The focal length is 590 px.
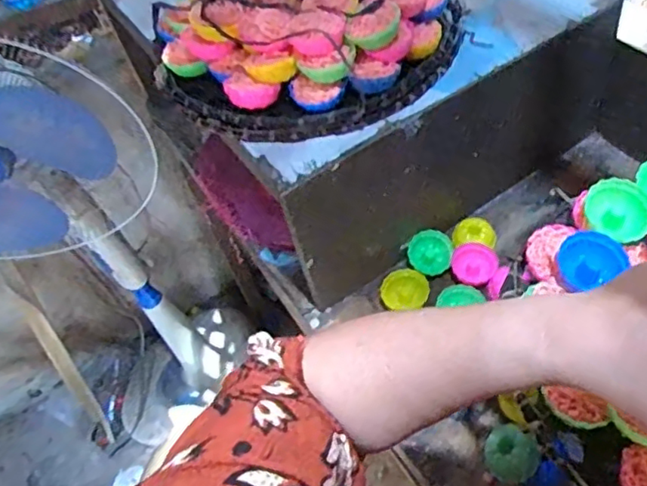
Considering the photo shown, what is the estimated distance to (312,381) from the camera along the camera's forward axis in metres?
0.344

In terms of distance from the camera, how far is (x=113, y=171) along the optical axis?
106.3 cm

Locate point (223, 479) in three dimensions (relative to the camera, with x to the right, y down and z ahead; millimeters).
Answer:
(-42, 105, 282)

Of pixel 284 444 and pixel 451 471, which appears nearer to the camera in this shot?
pixel 284 444

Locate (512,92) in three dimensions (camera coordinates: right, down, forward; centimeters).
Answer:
(25.1, -19.9, 74.6)

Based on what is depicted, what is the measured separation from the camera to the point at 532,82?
2.475 ft

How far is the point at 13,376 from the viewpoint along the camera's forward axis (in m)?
1.585

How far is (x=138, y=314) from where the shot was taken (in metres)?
1.616

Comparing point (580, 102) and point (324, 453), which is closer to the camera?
point (324, 453)

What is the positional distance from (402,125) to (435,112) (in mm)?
51

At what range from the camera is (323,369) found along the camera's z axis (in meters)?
0.345

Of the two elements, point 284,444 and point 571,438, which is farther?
point 571,438

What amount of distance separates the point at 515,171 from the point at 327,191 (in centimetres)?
35.0

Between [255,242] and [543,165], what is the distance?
45.3 cm

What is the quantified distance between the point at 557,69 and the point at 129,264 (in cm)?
87.5

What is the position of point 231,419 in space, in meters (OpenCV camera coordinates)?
(-0.045, 0.091, 0.323)

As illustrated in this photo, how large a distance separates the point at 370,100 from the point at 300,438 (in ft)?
1.334

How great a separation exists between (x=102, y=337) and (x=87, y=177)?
71.1 centimetres

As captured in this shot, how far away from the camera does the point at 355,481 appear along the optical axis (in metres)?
0.348

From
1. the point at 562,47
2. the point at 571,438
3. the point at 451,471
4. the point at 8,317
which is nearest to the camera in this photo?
the point at 571,438

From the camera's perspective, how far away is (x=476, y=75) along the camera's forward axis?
2.158ft

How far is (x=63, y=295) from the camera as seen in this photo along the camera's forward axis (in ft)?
4.876

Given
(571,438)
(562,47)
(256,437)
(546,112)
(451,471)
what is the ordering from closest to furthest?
1. (256,437)
2. (571,438)
3. (451,471)
4. (562,47)
5. (546,112)
